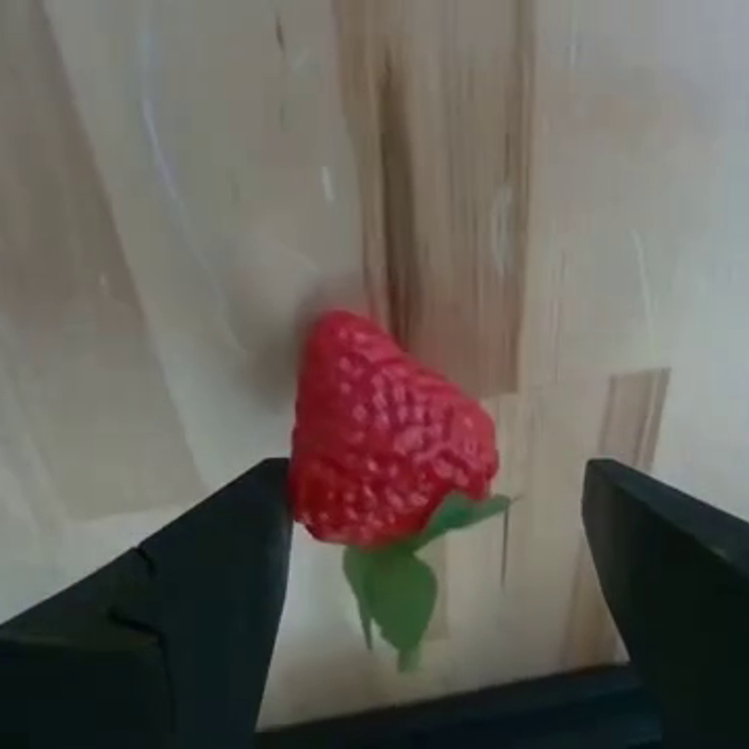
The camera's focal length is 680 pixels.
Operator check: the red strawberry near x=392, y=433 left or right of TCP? left
